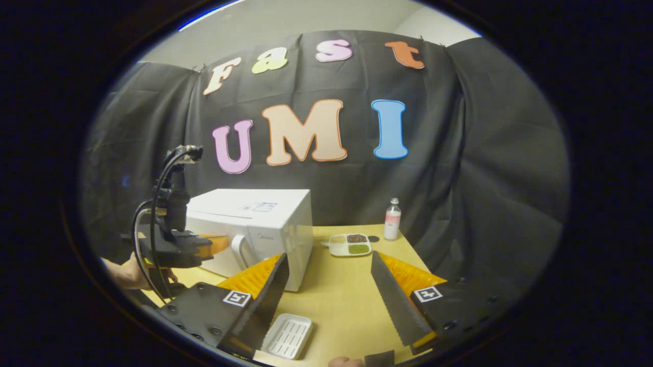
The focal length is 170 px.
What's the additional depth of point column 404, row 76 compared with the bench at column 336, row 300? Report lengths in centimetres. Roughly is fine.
About 21 cm
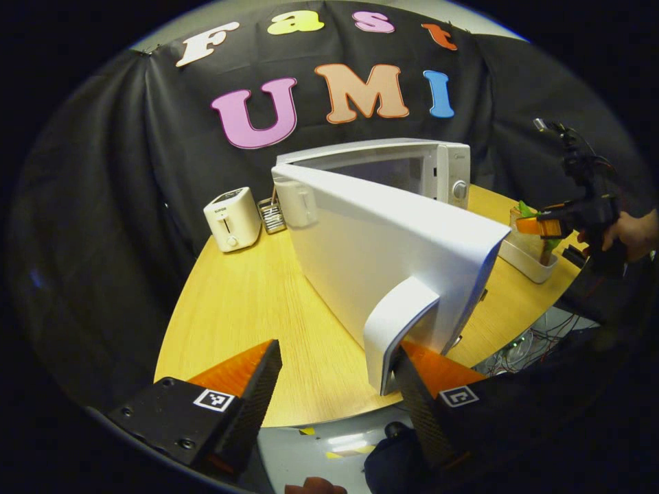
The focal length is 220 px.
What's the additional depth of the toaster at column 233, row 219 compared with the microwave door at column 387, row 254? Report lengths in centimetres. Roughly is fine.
About 41 cm
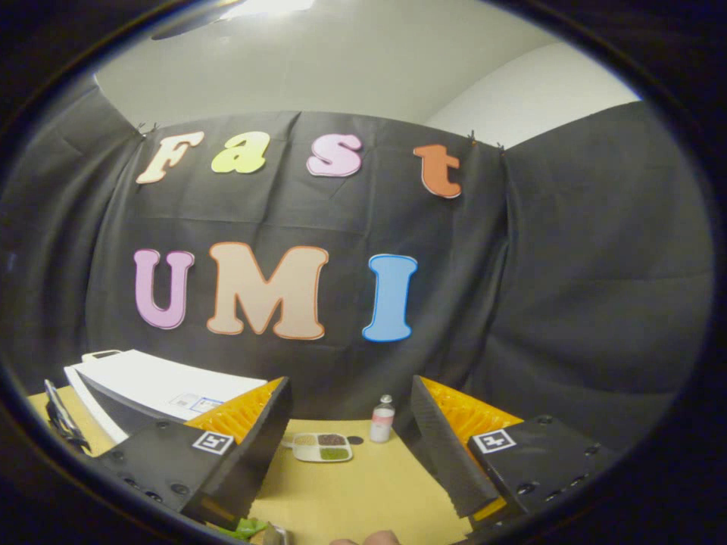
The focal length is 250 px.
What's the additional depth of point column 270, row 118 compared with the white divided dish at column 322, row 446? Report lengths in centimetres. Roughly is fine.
About 23 cm
